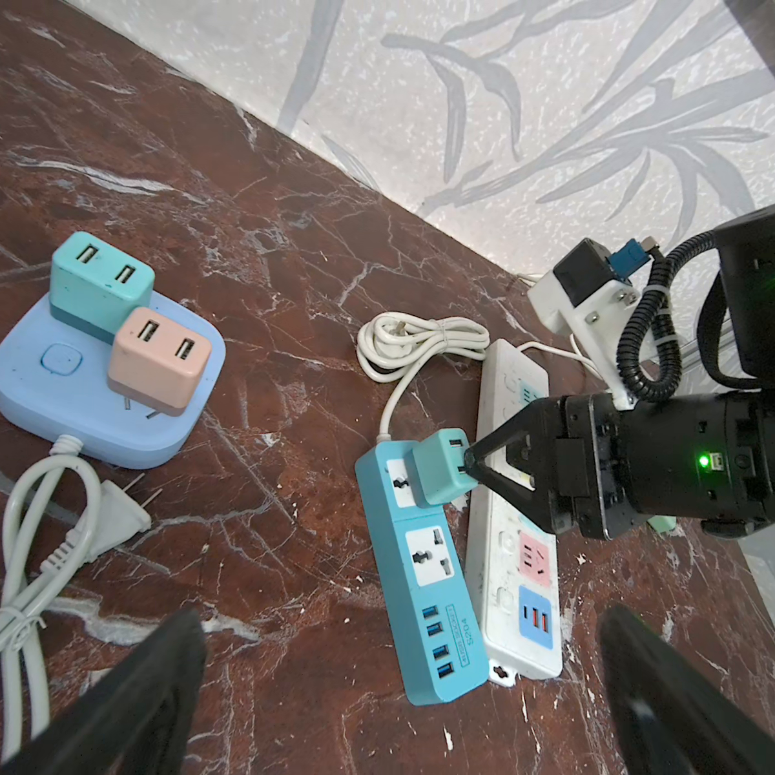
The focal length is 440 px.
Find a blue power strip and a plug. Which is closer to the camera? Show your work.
Blue power strip: pixel (440, 650), depth ≈ 27.9 cm
Plug: pixel (161, 353), depth ≈ 21.4 cm
Compare the depths: 21.4 < 27.9
Closer: plug
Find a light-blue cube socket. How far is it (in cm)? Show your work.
Position in the image: (100, 281)
Edge pixels: (76, 327), (116, 248)
Span in pixels = √((116 − 76)² + (327 − 248)²) = 89 px
True span ≈ 4.7 cm
Distance from the camera = focal length × true span ÷ span in pixels = 440 × 4.7 ÷ 89 = 23.2 cm
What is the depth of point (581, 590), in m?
0.42
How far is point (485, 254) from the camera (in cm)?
68.2
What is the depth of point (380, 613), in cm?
29.7
